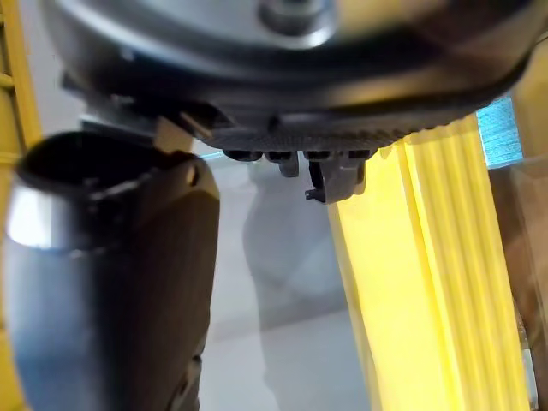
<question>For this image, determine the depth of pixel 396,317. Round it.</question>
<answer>0.22 m from the camera.</answer>
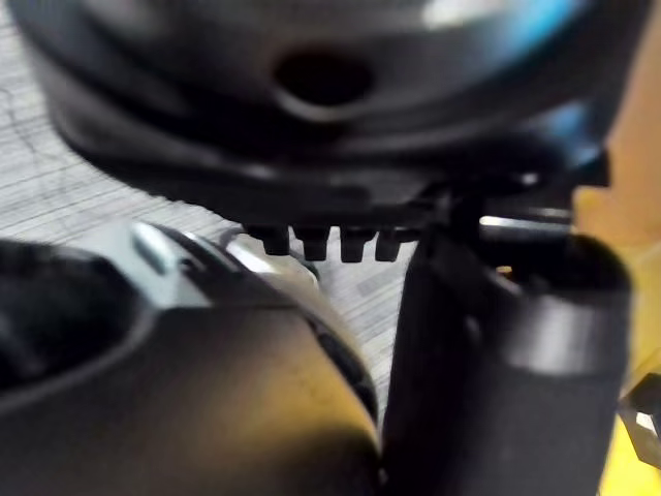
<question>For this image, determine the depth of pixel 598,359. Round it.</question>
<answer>0.04 m from the camera.</answer>
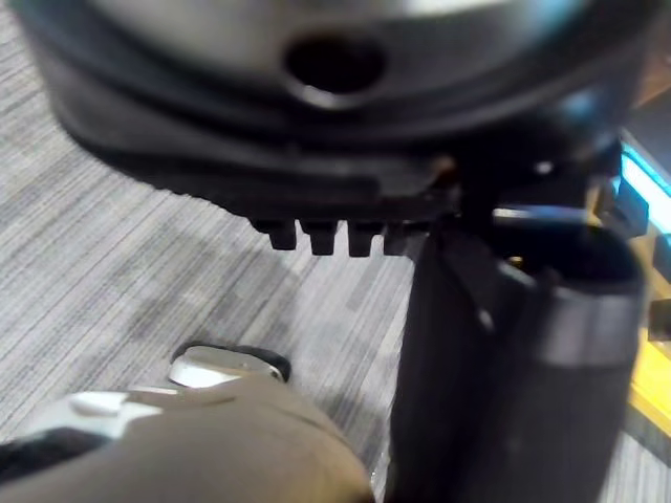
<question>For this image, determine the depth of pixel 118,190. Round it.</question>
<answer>0.58 m from the camera.</answer>
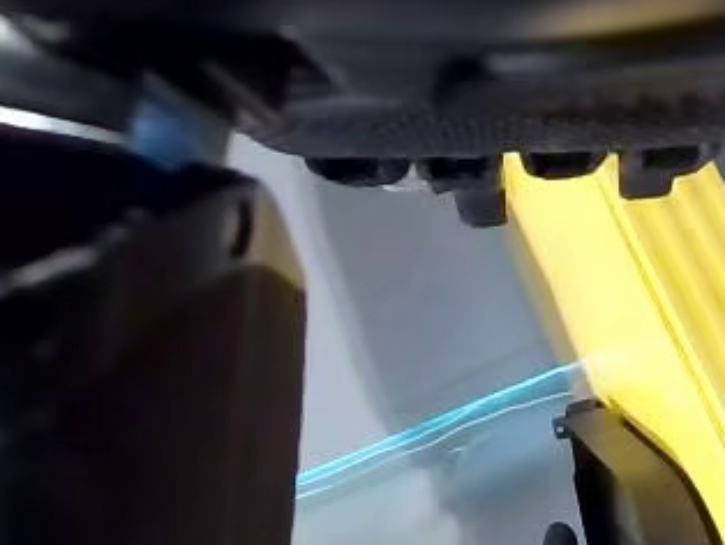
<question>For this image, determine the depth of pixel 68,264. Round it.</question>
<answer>0.04 m from the camera.</answer>
